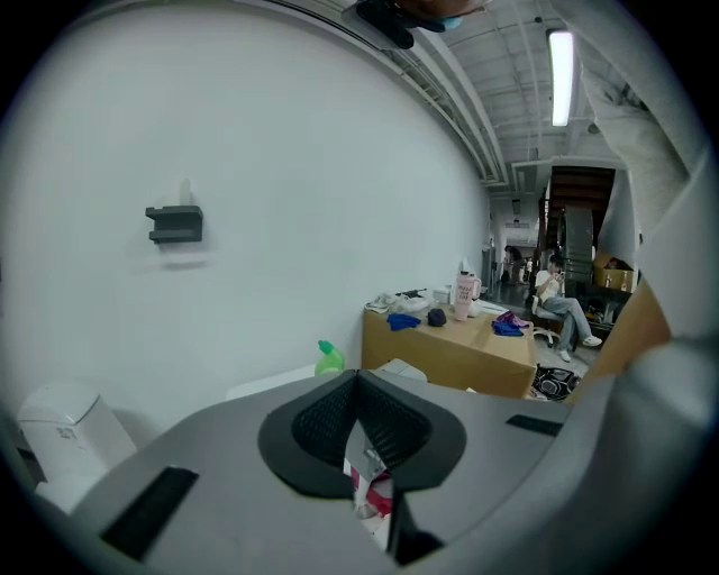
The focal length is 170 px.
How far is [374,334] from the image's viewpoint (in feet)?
2.742

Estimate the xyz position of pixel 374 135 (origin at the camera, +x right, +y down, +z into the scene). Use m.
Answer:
(0.103, -0.874, 0.764)

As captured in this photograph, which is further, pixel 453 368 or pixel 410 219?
pixel 410 219

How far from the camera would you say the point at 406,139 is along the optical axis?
92.8cm

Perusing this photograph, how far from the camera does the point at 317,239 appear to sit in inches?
26.63

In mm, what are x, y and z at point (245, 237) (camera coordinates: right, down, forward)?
(-378, -176, 505)

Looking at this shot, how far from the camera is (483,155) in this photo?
5.242 feet

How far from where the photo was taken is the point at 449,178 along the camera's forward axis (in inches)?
54.33

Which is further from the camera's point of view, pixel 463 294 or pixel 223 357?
pixel 463 294

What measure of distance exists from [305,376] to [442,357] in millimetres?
525

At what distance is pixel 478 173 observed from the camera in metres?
2.022

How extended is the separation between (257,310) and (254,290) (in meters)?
0.076

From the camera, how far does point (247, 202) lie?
48.4 cm

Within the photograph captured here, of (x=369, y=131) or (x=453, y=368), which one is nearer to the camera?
(x=453, y=368)

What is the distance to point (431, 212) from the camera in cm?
120.9

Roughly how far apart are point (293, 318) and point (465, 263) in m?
1.787

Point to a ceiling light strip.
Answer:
(560,78)

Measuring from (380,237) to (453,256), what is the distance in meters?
1.093
